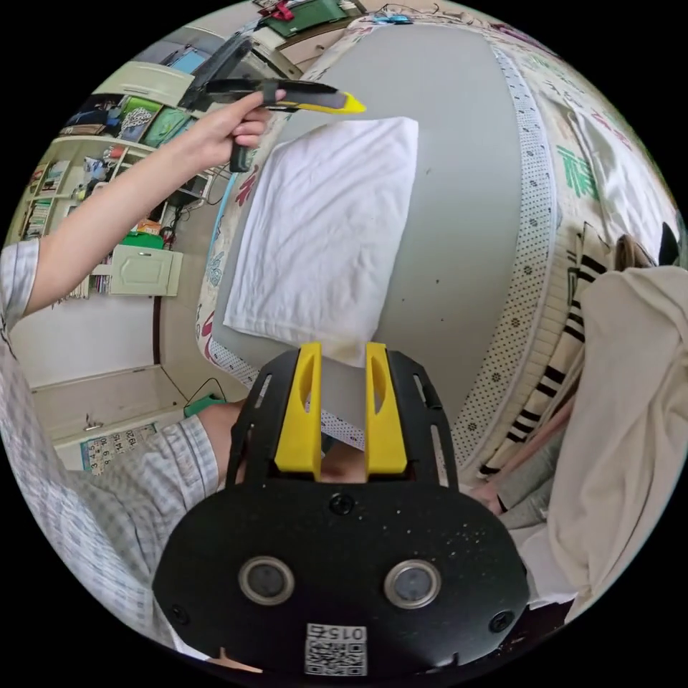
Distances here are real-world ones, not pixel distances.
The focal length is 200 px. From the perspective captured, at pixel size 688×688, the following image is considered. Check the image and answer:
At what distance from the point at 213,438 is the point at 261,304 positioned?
27.1cm

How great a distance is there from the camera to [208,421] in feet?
1.07

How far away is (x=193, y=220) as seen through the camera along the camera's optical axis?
3.902 feet

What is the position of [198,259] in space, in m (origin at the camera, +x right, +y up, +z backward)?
(-1.090, 0.659, -1.168)

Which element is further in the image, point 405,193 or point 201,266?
point 201,266

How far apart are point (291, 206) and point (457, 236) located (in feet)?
0.74

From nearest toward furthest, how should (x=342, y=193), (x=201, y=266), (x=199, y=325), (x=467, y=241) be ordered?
(x=467, y=241), (x=342, y=193), (x=199, y=325), (x=201, y=266)

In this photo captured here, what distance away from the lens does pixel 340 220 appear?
0.22m

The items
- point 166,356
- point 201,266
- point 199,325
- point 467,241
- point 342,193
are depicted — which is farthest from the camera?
point 166,356

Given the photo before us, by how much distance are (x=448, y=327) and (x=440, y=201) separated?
138 mm

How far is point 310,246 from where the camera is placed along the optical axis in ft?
0.77

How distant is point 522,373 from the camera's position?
6.53 inches

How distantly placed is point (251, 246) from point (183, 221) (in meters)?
1.95

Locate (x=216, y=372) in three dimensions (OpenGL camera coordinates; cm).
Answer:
(-85.1, -15.8, -116.7)

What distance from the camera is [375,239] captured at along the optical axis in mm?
202

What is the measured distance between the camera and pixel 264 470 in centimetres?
5.5

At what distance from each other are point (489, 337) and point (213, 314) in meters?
0.43

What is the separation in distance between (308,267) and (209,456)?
369 millimetres

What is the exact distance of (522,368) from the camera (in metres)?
0.16

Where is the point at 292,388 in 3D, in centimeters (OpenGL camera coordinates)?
(-2.3, -1.7, -8.5)

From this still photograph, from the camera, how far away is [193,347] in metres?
1.28

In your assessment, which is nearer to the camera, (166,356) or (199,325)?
(199,325)

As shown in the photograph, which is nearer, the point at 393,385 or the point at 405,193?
the point at 393,385
